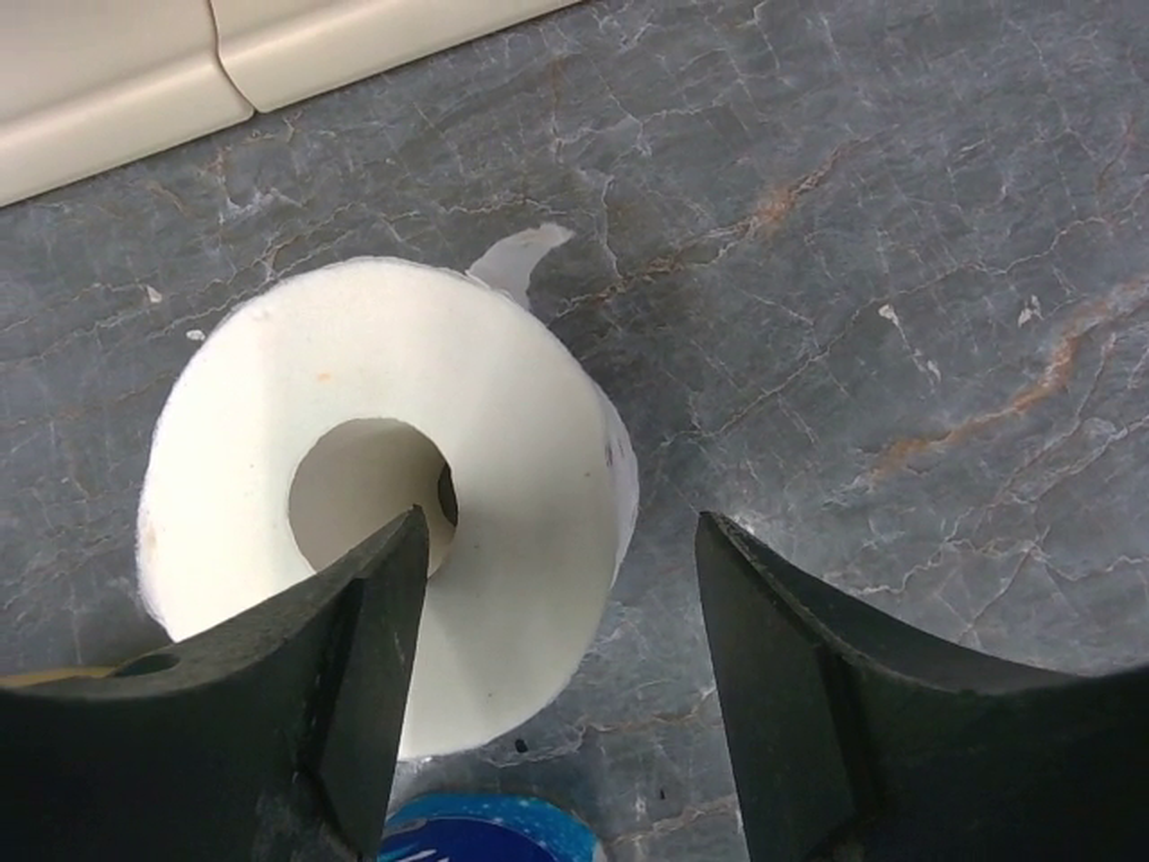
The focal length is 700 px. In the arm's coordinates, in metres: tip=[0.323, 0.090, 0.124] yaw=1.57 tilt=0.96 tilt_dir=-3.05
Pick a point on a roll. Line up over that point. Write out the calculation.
Roll: pixel (372, 387)
Spot straight below the gripper: (562, 530)
Gap right in the picture ≈ -0.041 m
Gap up in the picture ≈ 0.031 m
Picture right, in the arm's axes = (cos(yaw), sin(yaw)) = (cos(1.57), sin(1.57)) = (0.001, 1.000)
Picture up, in the arm's axes = (-sin(yaw), cos(yaw)) = (-1.000, 0.001)
Move = gap right × picture right + gap up × picture up = -0.041 × (0.001, 1.000) + 0.031 × (-1.000, 0.001) = (-0.031, -0.041) m
New position = tip + move = (0.323, 0.090) + (-0.031, -0.041) = (0.292, 0.049) m
Distance to move = √((-0.031)² + (-0.041)²) = 0.051 m
Lined up before the move (within 0.02 m)? 0.051 ≥ 0.02, so no
